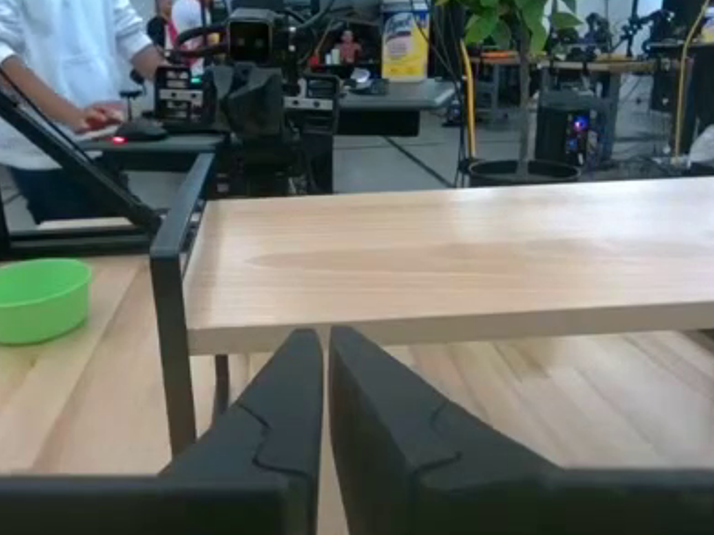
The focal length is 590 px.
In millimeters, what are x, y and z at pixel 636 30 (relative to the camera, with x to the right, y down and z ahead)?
(2065, -1785, 4714)

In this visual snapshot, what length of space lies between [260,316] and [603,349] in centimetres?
37.9

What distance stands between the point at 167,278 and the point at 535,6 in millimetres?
505

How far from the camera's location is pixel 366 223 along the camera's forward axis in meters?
0.362

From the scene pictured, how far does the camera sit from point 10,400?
41.8cm

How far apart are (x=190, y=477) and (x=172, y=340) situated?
0.169 metres

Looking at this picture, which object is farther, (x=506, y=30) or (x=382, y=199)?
(x=506, y=30)

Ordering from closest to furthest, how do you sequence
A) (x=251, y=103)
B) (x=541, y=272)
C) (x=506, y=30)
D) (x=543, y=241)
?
(x=541, y=272) < (x=543, y=241) < (x=251, y=103) < (x=506, y=30)

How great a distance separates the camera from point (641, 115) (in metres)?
5.302

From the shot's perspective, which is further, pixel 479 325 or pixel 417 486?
pixel 479 325

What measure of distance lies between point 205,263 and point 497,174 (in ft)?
1.664

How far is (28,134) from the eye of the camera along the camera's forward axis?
26.08 inches

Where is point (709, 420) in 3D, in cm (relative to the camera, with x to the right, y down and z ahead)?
(23.0, 10.1, 43.0)

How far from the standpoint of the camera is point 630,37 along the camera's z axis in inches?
187.76

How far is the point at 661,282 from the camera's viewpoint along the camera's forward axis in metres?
0.270

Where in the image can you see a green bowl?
[26, 300]

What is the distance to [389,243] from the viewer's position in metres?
0.323

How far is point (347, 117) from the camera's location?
104.7 cm
